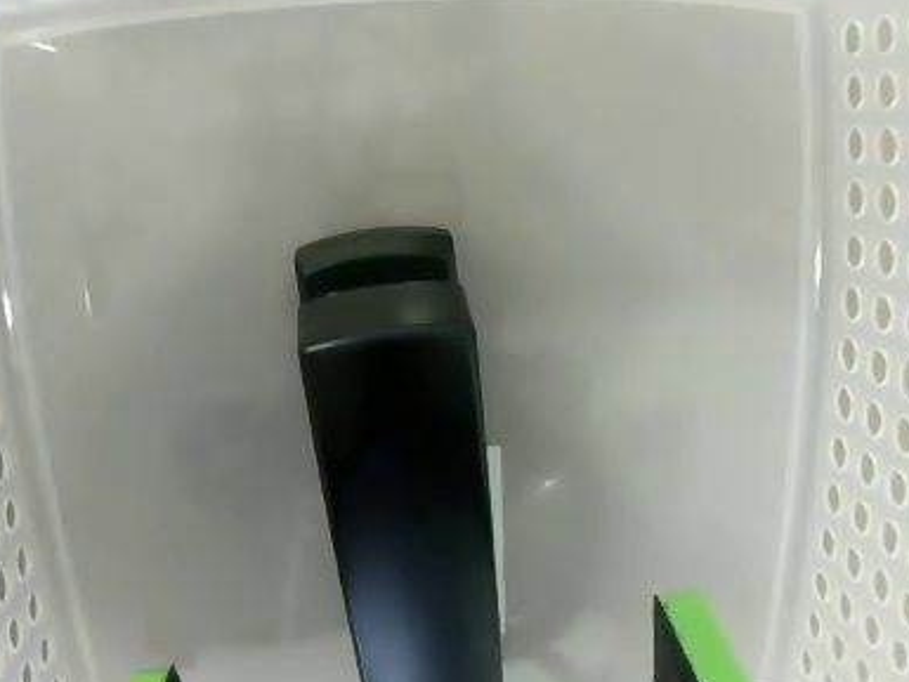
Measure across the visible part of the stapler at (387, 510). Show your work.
Real size: about 2.7 cm
Endpoints: (328, 518), (490, 498)
Size in pixels = sqrt((490 - 328)^2 + (518 - 498)^2) = 163 px
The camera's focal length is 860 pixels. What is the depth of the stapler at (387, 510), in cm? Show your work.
Depth = focal length * real size / size in pixels = 860 * 2.7 / 163 = 14.2 cm
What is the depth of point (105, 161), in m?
0.169
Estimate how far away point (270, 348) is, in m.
0.183
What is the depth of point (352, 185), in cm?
17.4
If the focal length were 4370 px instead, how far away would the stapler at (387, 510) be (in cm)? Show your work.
Depth = focal length * real size / size in pixels = 4370 * 2.7 / 163 = 72.4 cm
